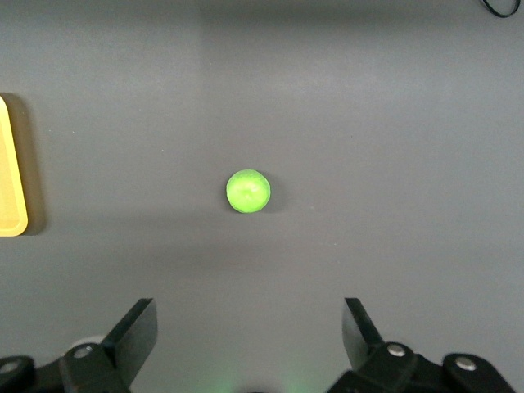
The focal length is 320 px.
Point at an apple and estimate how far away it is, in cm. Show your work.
Position in the image: (247, 190)
Edges: (226, 191), (270, 191)
Size in pixels = 270 - 226 = 44 px
Physical size ≈ 7.3 cm
Distance = focal length · physical size / size in pixels = 320 · 7.3 / 44 = 53.1 cm
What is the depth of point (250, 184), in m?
0.510
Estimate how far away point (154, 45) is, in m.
0.523
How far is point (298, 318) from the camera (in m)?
0.632
